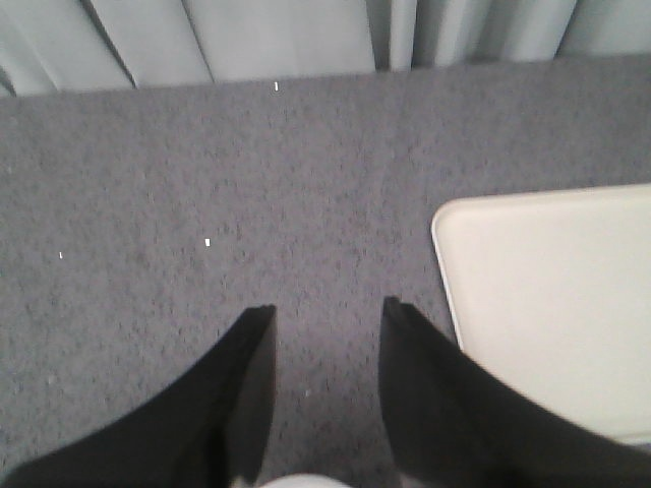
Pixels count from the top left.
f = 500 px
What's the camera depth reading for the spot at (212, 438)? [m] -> 0.069 metres
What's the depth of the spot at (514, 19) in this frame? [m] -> 0.571 metres
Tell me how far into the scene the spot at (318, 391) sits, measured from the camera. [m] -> 0.385 metres
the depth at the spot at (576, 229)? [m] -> 0.452 metres
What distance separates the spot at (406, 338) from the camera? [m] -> 0.101 metres
